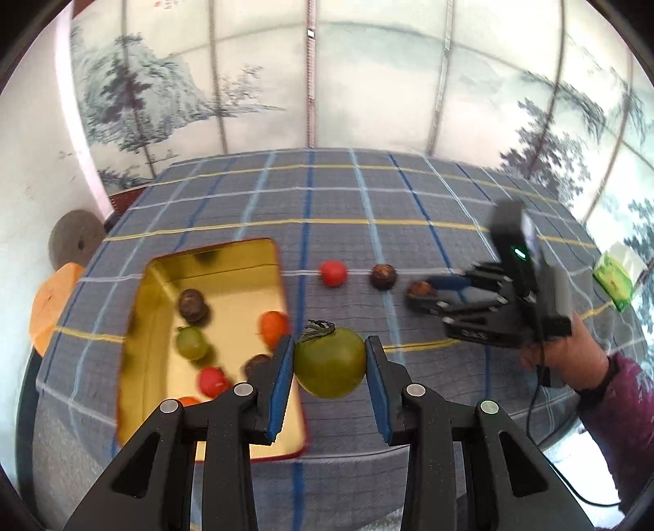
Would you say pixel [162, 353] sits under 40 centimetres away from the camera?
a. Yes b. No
a. Yes
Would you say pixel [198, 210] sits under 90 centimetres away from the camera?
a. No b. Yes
b. Yes
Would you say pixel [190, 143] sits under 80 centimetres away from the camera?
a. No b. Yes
a. No
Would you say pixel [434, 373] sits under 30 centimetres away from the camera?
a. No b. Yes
b. Yes
